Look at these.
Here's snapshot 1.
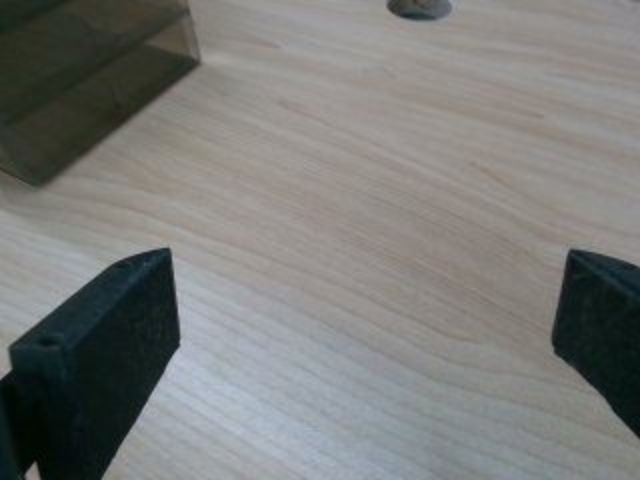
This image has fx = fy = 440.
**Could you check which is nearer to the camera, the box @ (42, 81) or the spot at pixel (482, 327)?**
the spot at pixel (482, 327)

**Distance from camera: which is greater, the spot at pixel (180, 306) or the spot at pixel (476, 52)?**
the spot at pixel (476, 52)

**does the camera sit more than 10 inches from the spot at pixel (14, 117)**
no

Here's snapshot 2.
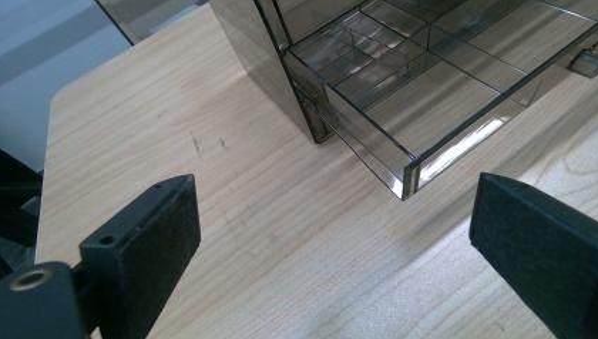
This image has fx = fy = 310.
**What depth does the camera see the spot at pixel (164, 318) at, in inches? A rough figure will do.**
7 inches

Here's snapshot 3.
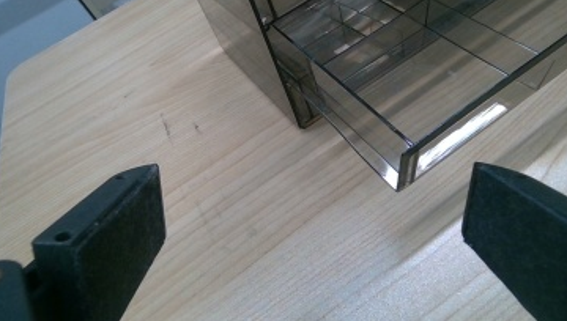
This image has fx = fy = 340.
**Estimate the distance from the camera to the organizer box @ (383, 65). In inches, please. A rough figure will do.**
8 inches

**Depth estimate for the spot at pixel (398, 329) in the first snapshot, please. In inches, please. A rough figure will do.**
7 inches

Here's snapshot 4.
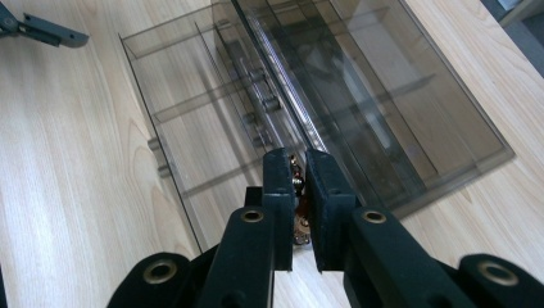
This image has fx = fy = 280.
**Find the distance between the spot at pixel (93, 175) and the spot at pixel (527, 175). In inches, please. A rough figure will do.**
17 inches

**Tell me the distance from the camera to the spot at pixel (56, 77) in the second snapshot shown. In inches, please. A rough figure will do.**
44 inches

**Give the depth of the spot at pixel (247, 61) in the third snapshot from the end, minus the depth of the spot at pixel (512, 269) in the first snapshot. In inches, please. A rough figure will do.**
3 inches

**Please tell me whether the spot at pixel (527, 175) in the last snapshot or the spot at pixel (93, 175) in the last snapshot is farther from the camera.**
the spot at pixel (527, 175) in the last snapshot

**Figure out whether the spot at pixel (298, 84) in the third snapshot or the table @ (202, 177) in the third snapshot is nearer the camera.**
the spot at pixel (298, 84) in the third snapshot

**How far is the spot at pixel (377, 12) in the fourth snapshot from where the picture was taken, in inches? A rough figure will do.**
10 inches

